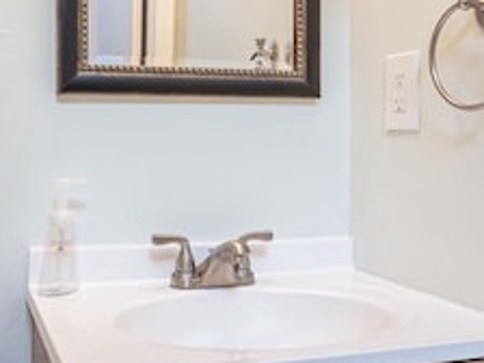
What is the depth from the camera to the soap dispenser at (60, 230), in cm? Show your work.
Edges: (65, 177), (56, 296)
Physical span across the line of sight: about 20.7 cm
Span in pixels = sqrt((65 - 56)^2 + (296 - 177)^2) = 119 px
Focal length: about 650 px
Depth = focal length * physical span / span in pixels = 650 * 20.7 / 119 = 113.1 cm
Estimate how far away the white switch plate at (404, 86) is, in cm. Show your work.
Edges: (403, 51), (402, 132)
Physical span across the line of sight: about 14.7 cm
Span in pixels = sqrt((403 - 402)^2 + (132 - 51)^2) = 81 px
Depth = focal length * physical span / span in pixels = 650 * 14.7 / 81 = 118.0 cm
